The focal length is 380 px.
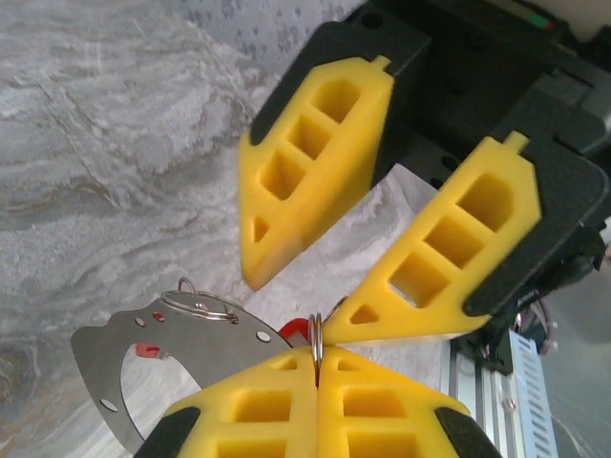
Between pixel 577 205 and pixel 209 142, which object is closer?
pixel 577 205

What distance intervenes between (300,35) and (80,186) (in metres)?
0.484

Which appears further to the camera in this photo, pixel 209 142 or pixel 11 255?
pixel 209 142

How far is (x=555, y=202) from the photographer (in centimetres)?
7.8

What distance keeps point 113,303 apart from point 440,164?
0.238m

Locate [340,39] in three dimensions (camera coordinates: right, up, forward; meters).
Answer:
(0.008, 0.049, 0.096)

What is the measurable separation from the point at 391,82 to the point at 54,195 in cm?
30.5

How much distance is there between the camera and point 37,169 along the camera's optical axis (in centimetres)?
30.6

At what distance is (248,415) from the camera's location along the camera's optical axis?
7.2 cm

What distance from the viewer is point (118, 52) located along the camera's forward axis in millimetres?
463

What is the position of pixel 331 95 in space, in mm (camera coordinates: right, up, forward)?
(6, 35, 98)

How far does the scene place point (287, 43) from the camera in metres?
0.662

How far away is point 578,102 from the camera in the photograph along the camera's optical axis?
0.081 m

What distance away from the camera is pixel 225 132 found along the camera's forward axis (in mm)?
450

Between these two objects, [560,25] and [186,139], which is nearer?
[560,25]

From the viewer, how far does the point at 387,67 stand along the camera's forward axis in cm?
9.3
